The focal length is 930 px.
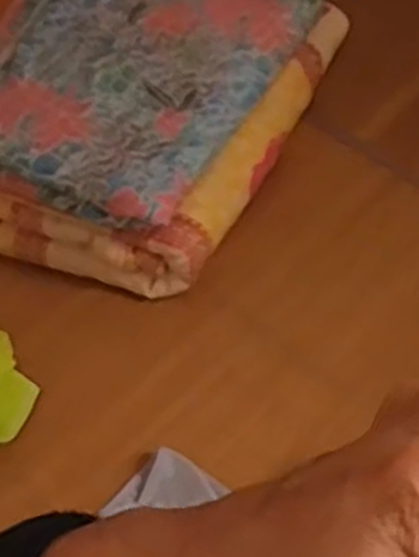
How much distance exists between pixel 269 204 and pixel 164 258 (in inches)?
5.69

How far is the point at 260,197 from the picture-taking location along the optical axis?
39.78 inches

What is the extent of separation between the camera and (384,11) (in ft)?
3.945

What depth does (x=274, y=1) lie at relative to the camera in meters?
1.047

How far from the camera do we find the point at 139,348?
0.930 m

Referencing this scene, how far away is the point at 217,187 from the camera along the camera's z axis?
0.950 meters

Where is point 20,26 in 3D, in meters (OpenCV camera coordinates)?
(-0.192, -0.256, 0.994)

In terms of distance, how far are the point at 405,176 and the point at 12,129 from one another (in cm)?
42.2

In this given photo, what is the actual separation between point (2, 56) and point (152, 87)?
15.4cm

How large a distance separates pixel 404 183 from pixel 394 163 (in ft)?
0.098

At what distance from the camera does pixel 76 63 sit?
96.6cm

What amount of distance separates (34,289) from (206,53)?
30.4cm

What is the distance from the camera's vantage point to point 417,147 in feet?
3.494

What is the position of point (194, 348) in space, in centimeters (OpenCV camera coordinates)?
(-1.5, 7.1, 93.1)

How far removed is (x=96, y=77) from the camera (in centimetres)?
96.5

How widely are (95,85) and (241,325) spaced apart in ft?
0.920

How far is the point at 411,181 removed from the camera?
102.9 cm

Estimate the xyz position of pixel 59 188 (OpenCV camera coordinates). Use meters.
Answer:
(-0.143, -0.085, 0.911)
